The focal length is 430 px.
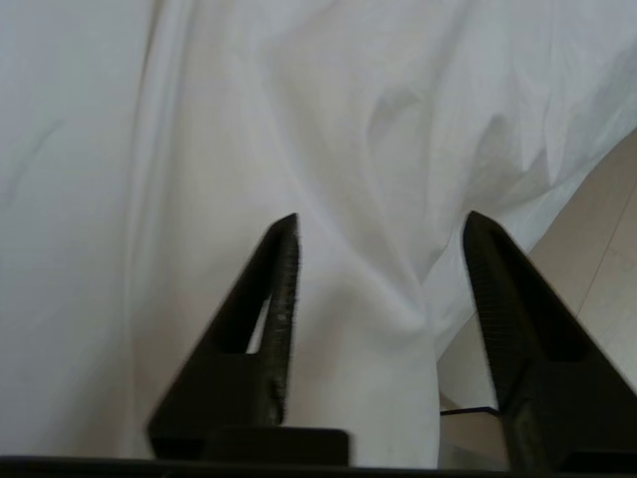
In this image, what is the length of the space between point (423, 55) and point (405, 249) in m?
0.11

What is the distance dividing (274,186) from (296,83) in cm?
5.7

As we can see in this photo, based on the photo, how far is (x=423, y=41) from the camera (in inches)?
9.50

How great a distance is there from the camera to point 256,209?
185 millimetres

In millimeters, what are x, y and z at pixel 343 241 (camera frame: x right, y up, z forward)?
(12, -1, 197)

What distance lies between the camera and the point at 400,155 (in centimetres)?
22.7

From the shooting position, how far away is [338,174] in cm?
20.6

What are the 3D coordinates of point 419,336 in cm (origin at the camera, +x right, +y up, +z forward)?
(4.7, -4.6, 19.8)

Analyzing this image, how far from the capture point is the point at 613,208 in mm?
947

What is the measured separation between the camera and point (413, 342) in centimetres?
19.7

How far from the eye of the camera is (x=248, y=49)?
0.683 ft

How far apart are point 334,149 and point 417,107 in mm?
62

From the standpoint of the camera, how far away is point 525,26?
0.26m

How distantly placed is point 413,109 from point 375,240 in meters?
0.08

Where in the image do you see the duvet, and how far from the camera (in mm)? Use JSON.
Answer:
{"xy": [376, 318], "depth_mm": 191}
